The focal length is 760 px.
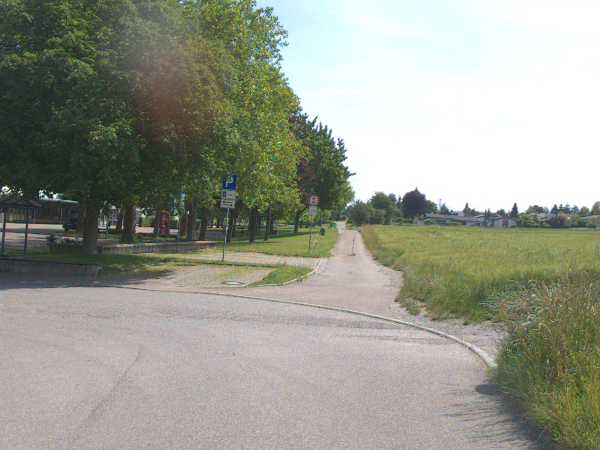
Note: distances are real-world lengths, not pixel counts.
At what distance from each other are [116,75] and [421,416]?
18471 millimetres

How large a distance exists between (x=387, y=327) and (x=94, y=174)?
49.1 ft

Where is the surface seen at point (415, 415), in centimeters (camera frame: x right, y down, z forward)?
(100, 158, 660)

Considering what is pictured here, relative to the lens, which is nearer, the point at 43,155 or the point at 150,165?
the point at 43,155

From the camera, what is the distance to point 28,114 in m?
24.8

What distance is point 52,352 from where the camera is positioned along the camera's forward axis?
1013cm

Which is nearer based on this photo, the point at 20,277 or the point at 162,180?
the point at 20,277

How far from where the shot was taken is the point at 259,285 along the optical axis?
23893 millimetres

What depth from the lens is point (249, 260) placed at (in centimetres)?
3421

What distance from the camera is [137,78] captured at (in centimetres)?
2312

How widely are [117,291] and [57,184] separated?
5.15 metres

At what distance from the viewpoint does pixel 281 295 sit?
20.1 m

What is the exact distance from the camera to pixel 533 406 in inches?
253

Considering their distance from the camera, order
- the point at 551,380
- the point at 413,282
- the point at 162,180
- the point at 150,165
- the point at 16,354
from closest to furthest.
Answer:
1. the point at 551,380
2. the point at 16,354
3. the point at 413,282
4. the point at 150,165
5. the point at 162,180

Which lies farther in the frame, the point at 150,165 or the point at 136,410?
the point at 150,165

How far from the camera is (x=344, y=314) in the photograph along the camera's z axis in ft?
52.1

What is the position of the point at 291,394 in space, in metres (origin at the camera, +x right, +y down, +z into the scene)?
(-0.08, 1.60, 7.50)

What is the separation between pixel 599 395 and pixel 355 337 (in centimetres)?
720

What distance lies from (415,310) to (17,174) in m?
14.6

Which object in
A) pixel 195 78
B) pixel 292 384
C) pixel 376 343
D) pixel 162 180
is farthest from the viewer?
pixel 162 180

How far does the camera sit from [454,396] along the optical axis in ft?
24.1

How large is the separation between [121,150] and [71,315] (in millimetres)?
8978

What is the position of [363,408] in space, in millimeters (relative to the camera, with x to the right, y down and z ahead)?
(577, 1580, 6898)
